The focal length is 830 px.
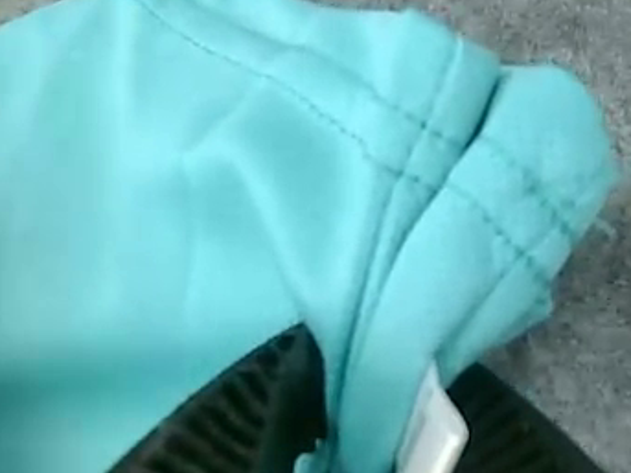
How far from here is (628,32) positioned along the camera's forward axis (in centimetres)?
18.4

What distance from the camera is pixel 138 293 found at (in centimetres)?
17.1

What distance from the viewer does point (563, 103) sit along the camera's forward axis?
5.47 inches

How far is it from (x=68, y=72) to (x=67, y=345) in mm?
55

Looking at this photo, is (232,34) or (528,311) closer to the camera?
(528,311)

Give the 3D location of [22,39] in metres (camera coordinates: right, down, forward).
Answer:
(-0.059, -0.040, 0.179)

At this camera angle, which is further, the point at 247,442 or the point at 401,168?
the point at 401,168

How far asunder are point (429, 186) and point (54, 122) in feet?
0.271

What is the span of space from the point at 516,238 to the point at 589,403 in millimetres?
67

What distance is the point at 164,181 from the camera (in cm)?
16.6

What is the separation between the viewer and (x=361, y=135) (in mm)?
144

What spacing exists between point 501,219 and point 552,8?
0.257ft

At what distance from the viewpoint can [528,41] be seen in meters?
0.187

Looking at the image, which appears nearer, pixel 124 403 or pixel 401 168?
pixel 401 168

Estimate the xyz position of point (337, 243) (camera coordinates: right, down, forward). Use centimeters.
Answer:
(0.4, 0.1, 14.0)

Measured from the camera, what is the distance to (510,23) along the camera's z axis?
18.8cm

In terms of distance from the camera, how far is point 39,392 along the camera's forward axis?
7.04 inches

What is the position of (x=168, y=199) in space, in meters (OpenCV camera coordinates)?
(-0.028, -0.007, 0.166)

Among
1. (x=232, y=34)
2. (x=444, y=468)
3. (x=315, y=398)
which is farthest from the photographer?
(x=232, y=34)

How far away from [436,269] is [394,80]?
3.7cm

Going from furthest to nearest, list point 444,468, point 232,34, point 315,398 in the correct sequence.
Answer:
point 232,34
point 315,398
point 444,468

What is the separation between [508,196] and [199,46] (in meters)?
0.069

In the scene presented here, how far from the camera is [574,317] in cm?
18.2
